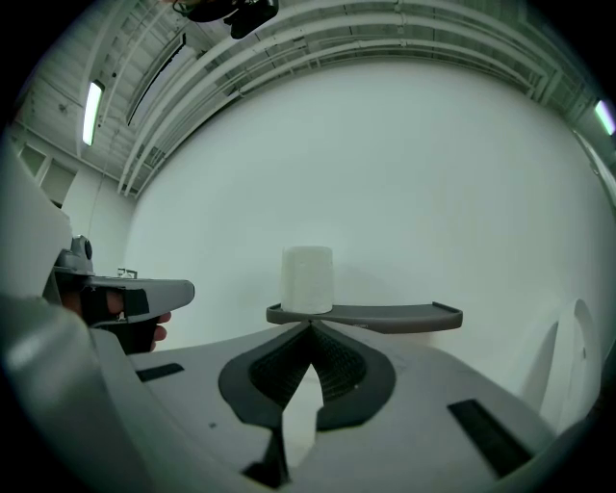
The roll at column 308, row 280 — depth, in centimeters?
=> 21.5
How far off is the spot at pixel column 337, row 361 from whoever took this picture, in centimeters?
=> 7.5
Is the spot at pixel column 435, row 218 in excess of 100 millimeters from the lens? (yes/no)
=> Yes
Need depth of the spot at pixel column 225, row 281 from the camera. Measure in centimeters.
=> 38.3
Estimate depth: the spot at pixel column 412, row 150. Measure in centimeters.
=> 31.1
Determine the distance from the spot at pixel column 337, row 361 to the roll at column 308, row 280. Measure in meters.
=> 0.143
